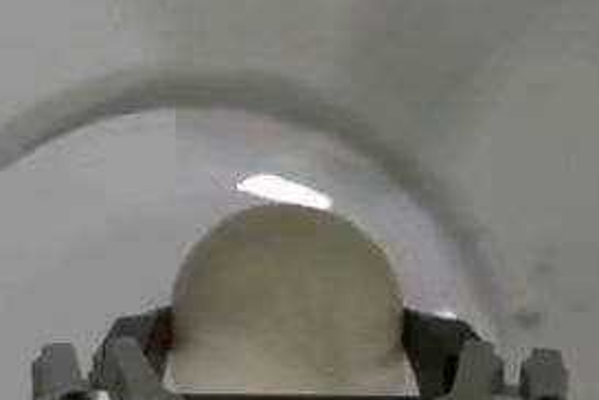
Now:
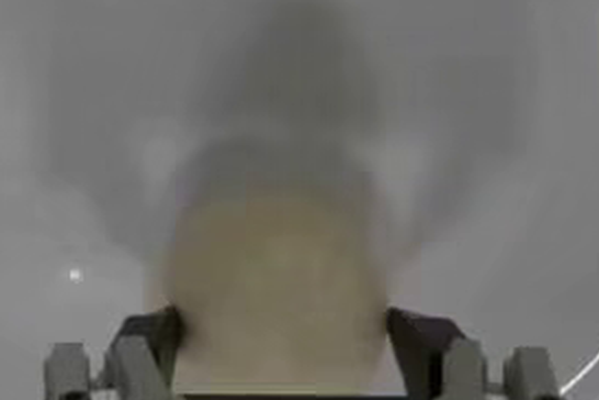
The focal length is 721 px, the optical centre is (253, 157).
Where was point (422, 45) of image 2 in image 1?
out of view
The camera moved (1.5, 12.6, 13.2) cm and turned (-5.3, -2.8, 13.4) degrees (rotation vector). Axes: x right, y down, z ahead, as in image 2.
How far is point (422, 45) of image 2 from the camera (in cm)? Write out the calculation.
Match in image 1: out of view, so can't triangulate
Depth ≈ 25.8 cm
